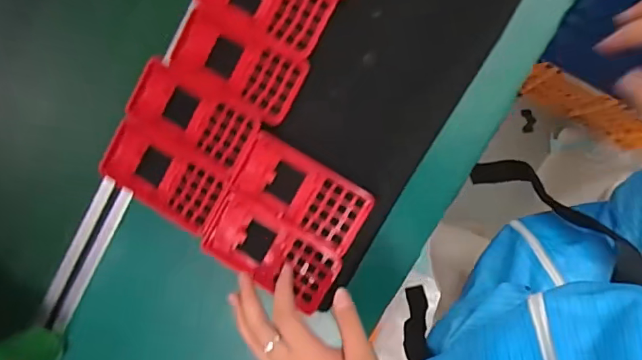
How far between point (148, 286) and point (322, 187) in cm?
35.4

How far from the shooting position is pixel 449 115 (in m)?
0.453

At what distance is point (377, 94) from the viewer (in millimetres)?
435

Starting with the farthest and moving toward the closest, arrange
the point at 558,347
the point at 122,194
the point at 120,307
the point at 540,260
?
the point at 120,307 > the point at 122,194 > the point at 540,260 > the point at 558,347

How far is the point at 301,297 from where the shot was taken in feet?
1.420

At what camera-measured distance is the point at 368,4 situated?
16.27 inches

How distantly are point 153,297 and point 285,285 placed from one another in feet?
1.197

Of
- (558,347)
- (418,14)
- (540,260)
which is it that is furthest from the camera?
(418,14)

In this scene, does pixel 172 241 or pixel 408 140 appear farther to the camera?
pixel 172 241

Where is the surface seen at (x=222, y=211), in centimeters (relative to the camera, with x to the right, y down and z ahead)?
(-9.3, 2.9, 44.3)

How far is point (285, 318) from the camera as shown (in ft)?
1.205

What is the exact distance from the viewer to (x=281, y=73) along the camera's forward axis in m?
0.429

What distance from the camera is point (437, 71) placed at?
43.9 centimetres

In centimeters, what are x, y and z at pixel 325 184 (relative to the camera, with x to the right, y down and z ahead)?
(0.4, 0.4, 42.7)

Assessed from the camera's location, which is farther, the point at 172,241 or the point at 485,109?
the point at 172,241

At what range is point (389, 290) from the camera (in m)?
0.475

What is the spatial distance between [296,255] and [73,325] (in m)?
0.309

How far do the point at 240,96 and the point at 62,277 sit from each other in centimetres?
30.8

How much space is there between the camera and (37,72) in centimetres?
65.1

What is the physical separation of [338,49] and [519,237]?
22.1 cm

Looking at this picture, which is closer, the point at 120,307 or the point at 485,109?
the point at 485,109

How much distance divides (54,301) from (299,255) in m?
0.321

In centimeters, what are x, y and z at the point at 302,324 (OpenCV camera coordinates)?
(-1.4, 11.3, 36.9)
